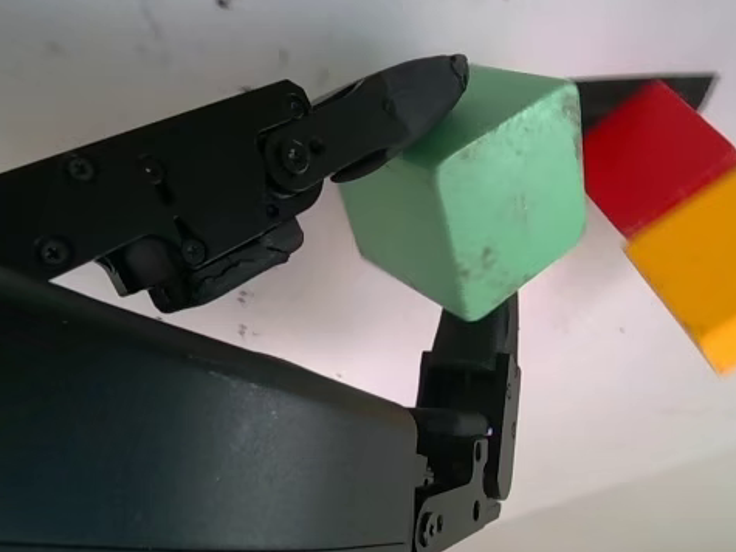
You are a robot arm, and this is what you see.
How much distance separates the camera from point 398,286?
[a] 27.2 cm [b] 90.9 cm [c] 14.9 cm [d] 49.7 cm
a
Estimate how far from the lens point 85,20 is.
[a] 33.2 cm [b] 22.3 cm [c] 15.0 cm [d] 10.1 cm
c
Who's farther from the camera here, point 338,371 or point 118,520?
[a] point 338,371 [b] point 118,520
a
Estimate depth: point 301,296.
[a] 25.7 cm [b] 57.9 cm [c] 38.6 cm [d] 17.1 cm
a
Which is farther out, point 123,13 or point 199,256?
[a] point 123,13 [b] point 199,256
a
Please estimate how far point 338,371 lies from point 199,256.
[a] 23.0 cm [b] 34.3 cm
a
